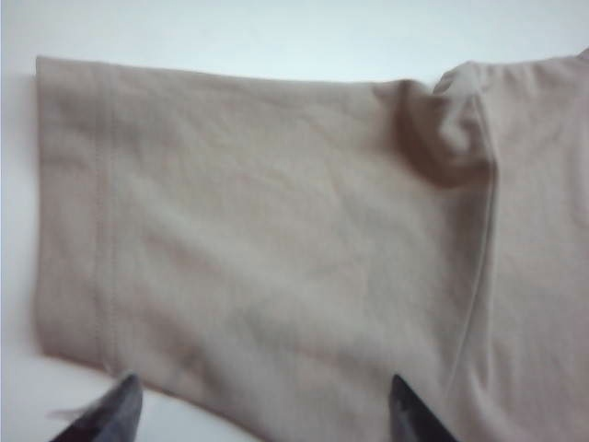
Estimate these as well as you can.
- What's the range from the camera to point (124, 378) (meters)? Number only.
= 0.161
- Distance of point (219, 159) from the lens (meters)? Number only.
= 0.193
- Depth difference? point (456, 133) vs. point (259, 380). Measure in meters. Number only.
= 0.036
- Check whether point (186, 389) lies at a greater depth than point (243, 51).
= No
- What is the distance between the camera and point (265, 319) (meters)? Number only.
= 0.186
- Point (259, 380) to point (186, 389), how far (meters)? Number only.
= 0.030
